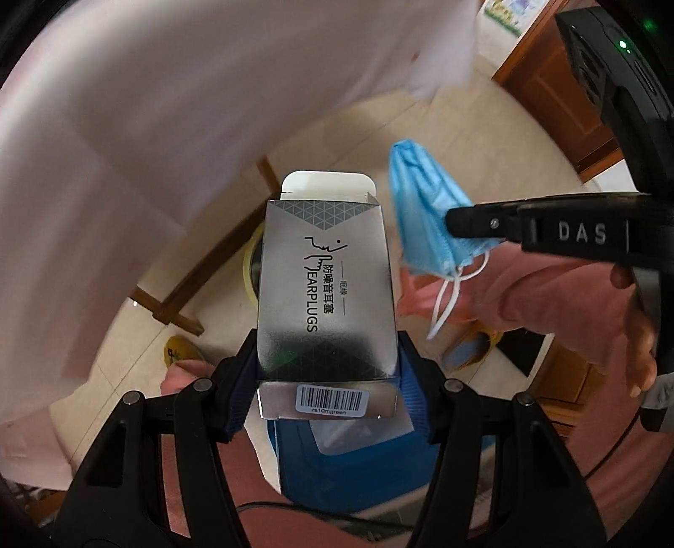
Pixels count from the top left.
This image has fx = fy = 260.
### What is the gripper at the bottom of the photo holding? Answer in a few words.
a silver earplugs box

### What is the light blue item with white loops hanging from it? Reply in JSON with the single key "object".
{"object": "face mask"}

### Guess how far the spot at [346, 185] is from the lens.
13.8 centimeters.

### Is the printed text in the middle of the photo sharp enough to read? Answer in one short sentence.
Yes, the larger printed text in the middle is clear enough to read.

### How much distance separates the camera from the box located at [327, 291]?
11.4 centimeters.

